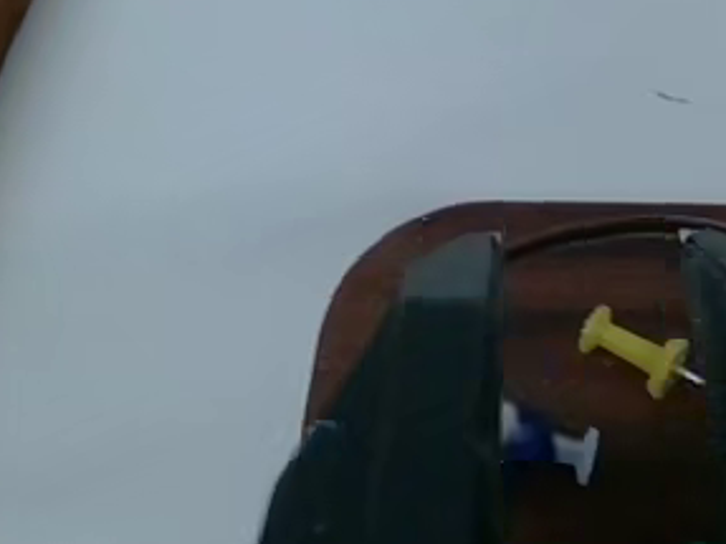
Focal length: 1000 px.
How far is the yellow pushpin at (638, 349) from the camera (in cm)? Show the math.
Physical size ≈ 1.6 cm
Endpoints: (588, 317), (692, 384)
Size in the image = √((692 - 588)² + (384 - 317)²) = 124 px
Distance = focal length · physical size / size in the image = 1000 · 1.6 / 124 = 12.9 cm
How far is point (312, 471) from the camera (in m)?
0.067
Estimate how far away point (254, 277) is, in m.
0.150
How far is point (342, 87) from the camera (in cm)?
17.1
